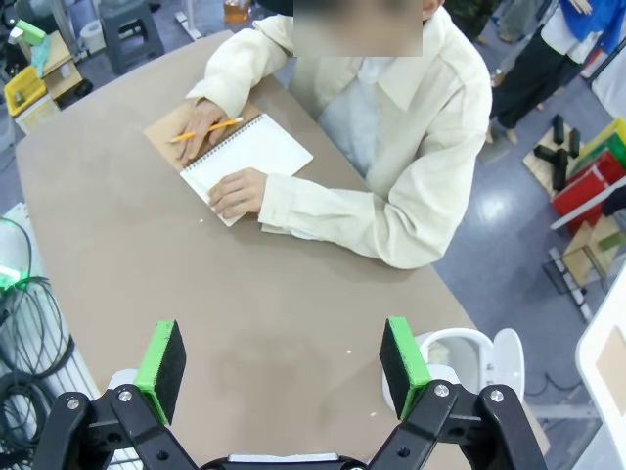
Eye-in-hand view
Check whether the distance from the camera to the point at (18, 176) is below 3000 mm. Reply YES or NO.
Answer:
YES
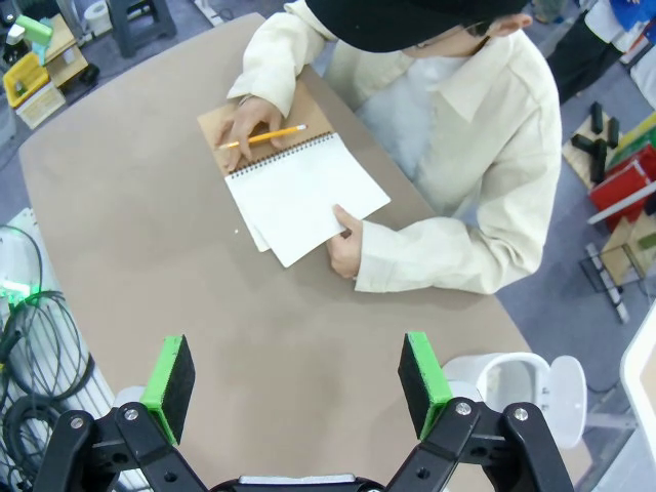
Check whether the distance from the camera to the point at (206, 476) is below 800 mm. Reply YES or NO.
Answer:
YES
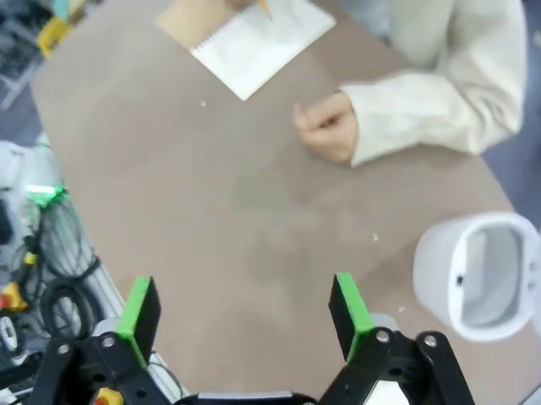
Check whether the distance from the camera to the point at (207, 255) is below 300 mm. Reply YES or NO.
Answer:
NO
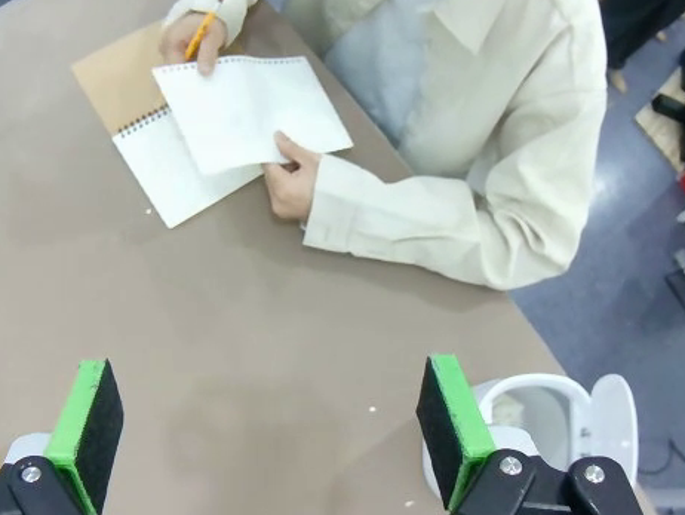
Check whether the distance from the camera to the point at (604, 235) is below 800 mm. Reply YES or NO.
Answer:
NO
